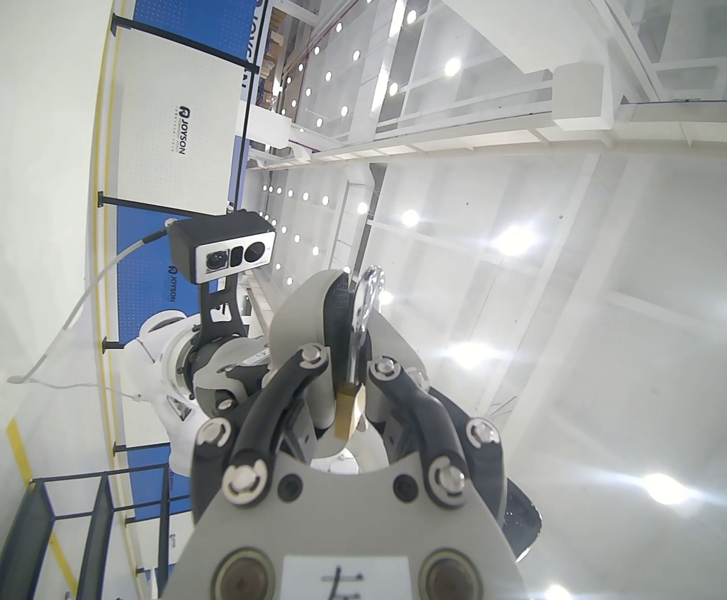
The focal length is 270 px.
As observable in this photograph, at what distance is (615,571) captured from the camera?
2.766m

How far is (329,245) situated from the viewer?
7.140 m

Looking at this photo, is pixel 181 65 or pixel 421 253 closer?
pixel 181 65

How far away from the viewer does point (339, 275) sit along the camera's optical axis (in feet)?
0.399

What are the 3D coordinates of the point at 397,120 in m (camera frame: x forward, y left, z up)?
(5.137, -0.862, 3.482)

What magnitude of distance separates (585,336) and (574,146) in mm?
2575

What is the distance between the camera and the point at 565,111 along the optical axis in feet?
9.854

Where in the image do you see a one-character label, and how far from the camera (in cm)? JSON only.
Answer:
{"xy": [346, 577], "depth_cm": 4.6}

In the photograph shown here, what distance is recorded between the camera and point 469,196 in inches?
181.80

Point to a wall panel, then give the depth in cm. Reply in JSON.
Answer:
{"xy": [182, 127], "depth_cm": 231.9}

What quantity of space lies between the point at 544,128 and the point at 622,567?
18.174 ft

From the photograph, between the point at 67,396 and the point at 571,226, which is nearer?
the point at 67,396

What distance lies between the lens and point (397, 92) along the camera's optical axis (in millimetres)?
5020

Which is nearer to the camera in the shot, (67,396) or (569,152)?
(67,396)

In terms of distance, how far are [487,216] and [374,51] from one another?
3.828m

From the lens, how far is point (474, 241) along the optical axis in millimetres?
4542

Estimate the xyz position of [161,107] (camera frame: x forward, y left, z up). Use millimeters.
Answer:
(2202, 1656, 1666)

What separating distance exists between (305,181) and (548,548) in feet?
29.054

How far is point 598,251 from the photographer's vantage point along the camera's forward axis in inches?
131.35
